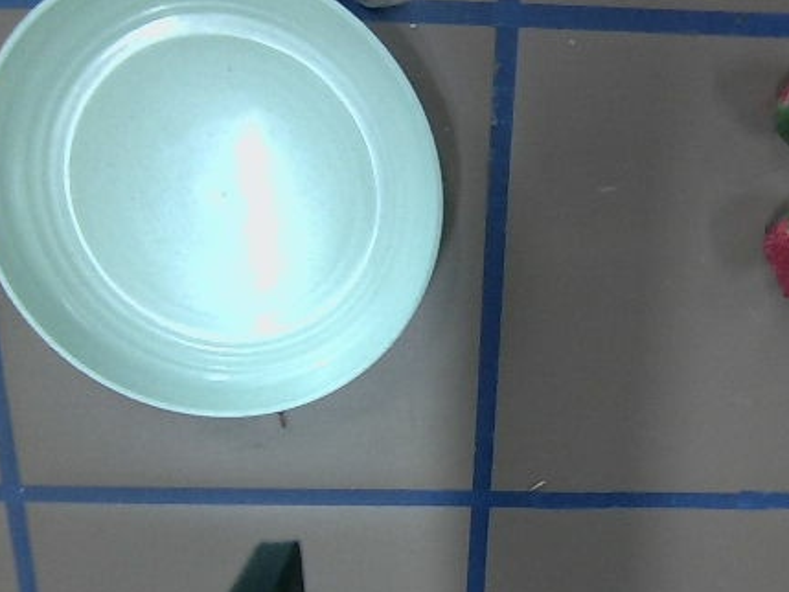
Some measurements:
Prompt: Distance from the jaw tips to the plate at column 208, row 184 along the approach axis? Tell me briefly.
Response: 24 cm in the pointing direction.

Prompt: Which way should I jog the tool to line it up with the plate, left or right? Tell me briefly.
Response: Left, I think.

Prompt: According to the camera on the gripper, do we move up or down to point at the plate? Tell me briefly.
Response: Up, in its own frame.

